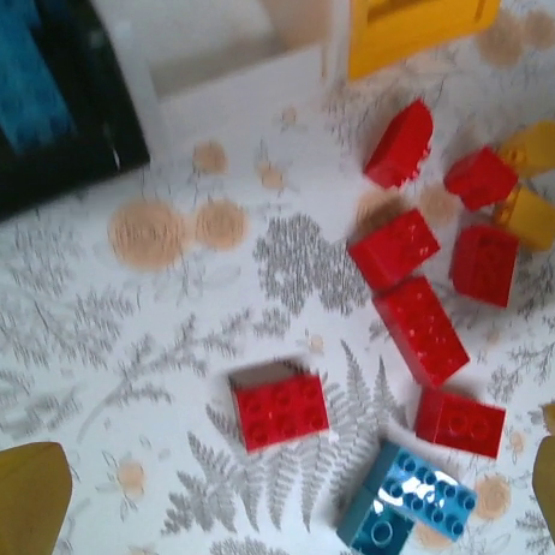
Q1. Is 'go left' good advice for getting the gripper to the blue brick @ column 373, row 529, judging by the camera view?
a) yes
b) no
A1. b) no

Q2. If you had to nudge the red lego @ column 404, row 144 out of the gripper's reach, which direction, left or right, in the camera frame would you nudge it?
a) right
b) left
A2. a) right

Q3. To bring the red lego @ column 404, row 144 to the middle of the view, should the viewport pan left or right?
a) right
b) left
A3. a) right

